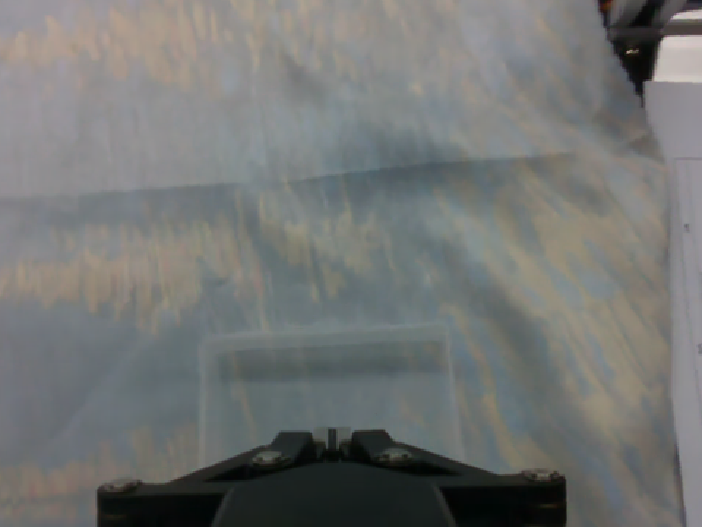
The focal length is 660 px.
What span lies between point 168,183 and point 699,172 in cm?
29.1

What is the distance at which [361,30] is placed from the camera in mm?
382

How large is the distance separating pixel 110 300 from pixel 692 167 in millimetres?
324

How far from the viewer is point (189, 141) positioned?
372 millimetres

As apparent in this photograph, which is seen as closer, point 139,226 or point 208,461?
point 208,461

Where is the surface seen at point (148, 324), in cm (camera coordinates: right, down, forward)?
(-10.9, 3.3, 35.4)

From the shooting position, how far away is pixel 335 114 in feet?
1.221

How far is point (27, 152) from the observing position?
1.221 feet

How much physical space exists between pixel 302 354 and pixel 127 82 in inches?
7.30

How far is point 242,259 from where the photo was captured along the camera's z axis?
1.178 ft

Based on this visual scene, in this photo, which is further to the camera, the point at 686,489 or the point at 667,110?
the point at 667,110

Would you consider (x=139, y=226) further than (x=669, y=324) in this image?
Yes

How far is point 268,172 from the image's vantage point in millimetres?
367

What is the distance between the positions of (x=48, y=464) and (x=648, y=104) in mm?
372

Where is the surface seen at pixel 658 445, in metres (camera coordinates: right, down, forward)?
(0.154, 0.091, 0.334)

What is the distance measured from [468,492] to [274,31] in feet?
1.065

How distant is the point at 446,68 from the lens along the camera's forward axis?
0.376 m

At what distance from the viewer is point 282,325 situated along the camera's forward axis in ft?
1.156

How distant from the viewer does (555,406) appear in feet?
1.116

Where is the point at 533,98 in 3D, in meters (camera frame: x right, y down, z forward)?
(0.102, -0.092, 0.371)

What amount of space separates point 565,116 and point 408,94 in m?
0.087
